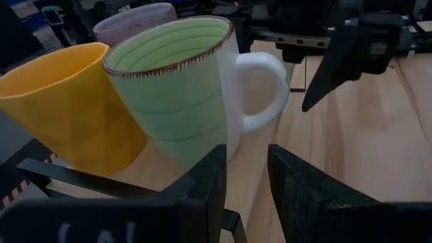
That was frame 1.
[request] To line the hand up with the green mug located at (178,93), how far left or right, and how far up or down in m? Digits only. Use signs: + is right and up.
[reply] -0.040, 0.022
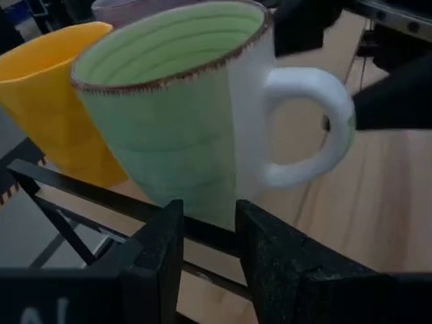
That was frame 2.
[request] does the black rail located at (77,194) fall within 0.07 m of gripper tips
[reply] Nope.
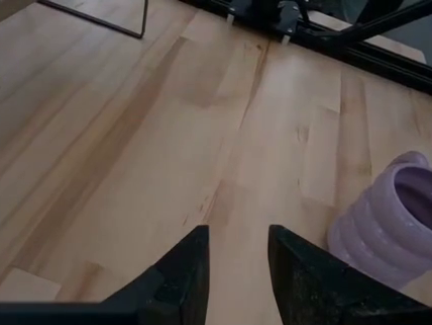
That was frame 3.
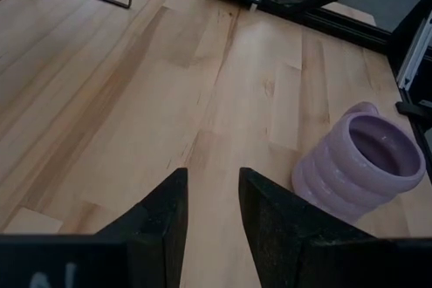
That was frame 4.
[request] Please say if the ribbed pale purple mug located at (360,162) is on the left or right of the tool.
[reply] right
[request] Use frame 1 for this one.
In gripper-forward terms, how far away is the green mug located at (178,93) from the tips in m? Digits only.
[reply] 0.035
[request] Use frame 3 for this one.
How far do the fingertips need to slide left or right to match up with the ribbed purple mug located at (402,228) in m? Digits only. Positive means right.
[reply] 0.135
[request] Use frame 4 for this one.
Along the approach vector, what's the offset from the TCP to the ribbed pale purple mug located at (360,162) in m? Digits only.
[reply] 0.127
